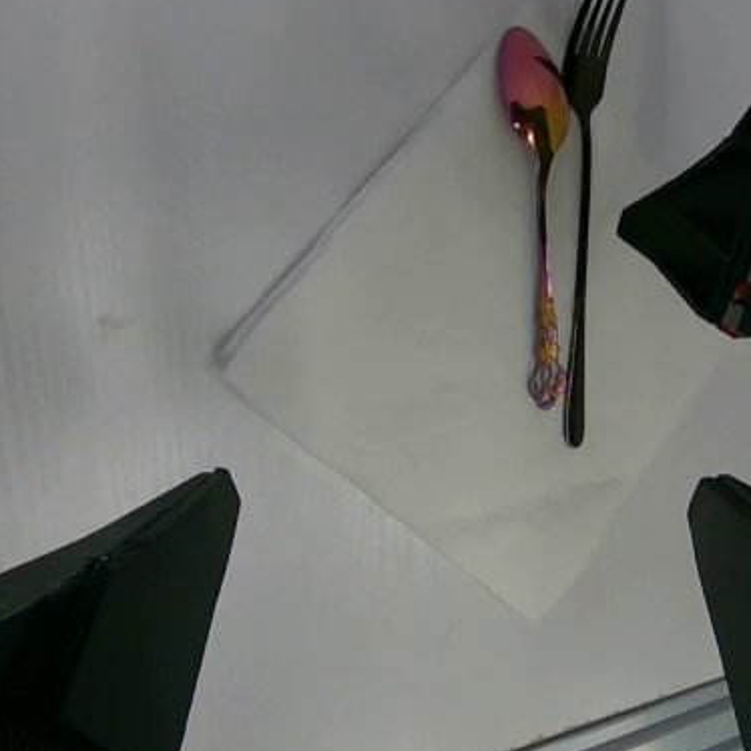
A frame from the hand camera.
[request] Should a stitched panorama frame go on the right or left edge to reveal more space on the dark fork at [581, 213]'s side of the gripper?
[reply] right
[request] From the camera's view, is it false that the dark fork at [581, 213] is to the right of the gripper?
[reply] no
